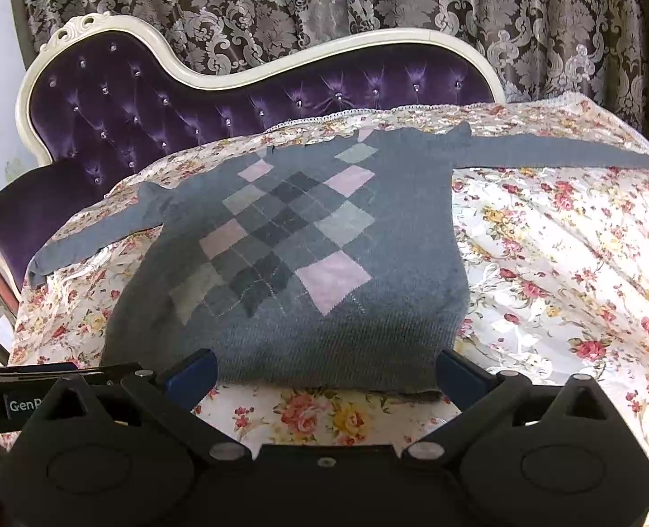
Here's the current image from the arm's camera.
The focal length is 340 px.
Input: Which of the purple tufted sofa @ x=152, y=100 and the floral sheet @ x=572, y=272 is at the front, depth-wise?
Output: Closer: the floral sheet
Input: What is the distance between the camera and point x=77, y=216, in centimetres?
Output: 63.5 cm.
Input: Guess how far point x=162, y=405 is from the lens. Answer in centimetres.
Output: Its depth is about 6.9 cm.
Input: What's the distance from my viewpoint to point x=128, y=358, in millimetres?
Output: Point x=128, y=358 sits about 251 mm away.
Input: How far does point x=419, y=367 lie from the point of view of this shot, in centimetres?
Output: Somewhere near 19.7 cm.
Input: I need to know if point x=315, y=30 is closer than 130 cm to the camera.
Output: yes
